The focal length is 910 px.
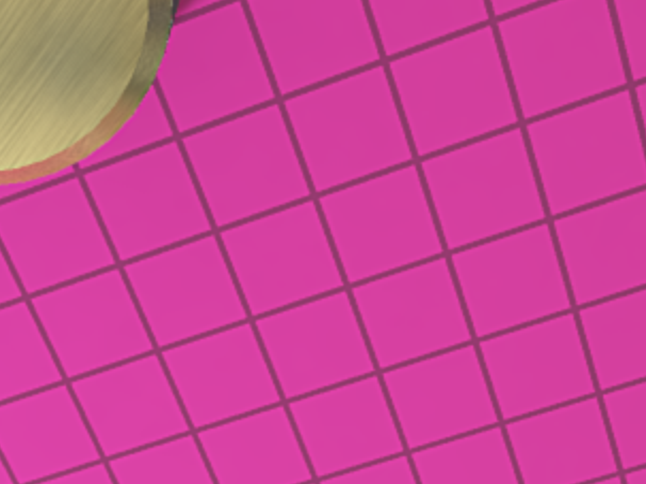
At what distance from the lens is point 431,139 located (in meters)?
0.289

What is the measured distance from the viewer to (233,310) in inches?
11.95

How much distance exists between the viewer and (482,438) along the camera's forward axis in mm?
332

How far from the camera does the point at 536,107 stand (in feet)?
0.949

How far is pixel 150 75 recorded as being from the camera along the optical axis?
0.544ft
